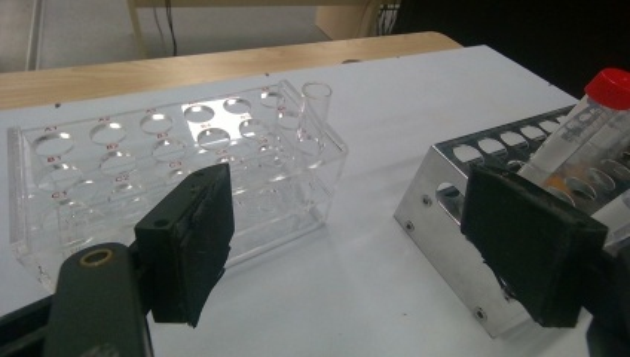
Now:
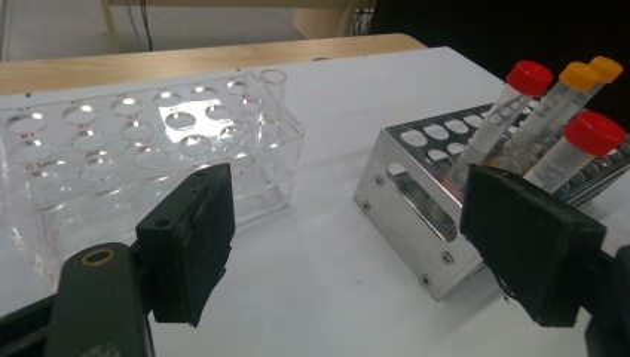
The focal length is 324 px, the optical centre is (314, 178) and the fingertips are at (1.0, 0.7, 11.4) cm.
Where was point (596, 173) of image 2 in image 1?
out of view
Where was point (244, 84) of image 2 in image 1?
[278, 94]
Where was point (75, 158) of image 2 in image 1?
[103, 183]
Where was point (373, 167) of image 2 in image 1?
[420, 185]
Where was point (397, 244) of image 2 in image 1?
[445, 271]
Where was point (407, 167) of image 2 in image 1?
[459, 186]
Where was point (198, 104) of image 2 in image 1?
[231, 119]
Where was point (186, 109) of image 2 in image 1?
[219, 125]
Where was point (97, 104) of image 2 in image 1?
[125, 121]
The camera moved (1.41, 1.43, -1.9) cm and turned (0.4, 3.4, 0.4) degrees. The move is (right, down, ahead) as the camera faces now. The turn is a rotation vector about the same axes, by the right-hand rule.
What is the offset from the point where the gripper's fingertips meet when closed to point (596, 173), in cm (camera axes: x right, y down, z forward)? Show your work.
In image 1: out of view, so can't triangulate
Estimated depth ~ 23.4 cm
Right of the camera ~ 20.6 cm
Down from the camera ~ -0.4 cm
Offset = (right, down, depth) - fingertips = (20.6, -0.4, 23.4) - (1.0, 0.7, 11.4) = (19.6, -1.1, 12.0) cm
If I closed now, would that point be between the fingertips? no
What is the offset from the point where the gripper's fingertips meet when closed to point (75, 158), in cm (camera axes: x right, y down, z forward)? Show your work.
In image 1: (103, 183)
Lens distortion: small
With the camera's turn undone = (103, 183) rotated by (-0.4, -3.4, -0.4) degrees = (74, 187)
Parallax in y = 187 - 158 = 29 px
Pixels from centre = 187 - 178 = 9 px
Depth = (focal length * move down - pixels from centre * move ahead) / parallax = (324 * 1.43 - 9 * (-1.9)) / 29 = (463.32 - (-17.1)) / 29 = 480.42 / 29 = 16.6 cm
Right of the camera ~ -12.4 cm
Down from the camera ~ -1.0 cm
Offset = (right, down, depth) - fingertips = (-12.4, -1.0, 16.6) - (1.0, 0.7, 11.4) = (-13.4, -1.7, 5.2) cm
If I closed now, would that point be between the fingertips? no
